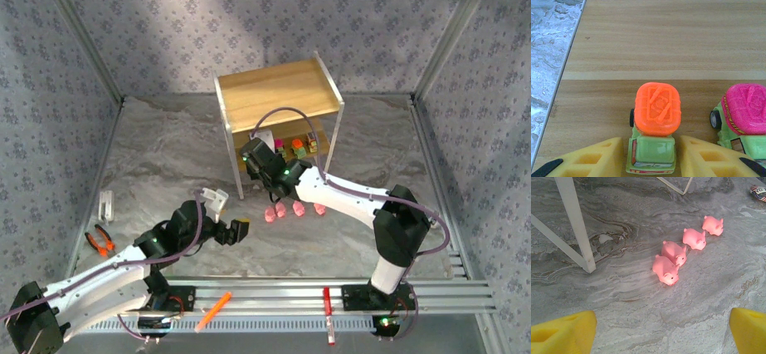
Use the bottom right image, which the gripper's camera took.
Question: So if I just push forward from here, do I pass within 4.7 centimeters of the white square-section metal leg at (575,215)? (yes/no)
Answer: No

Question: Depth reading at the white square-section metal leg at (575,215) (centimeters)?
Answer: ~13.2 centimeters

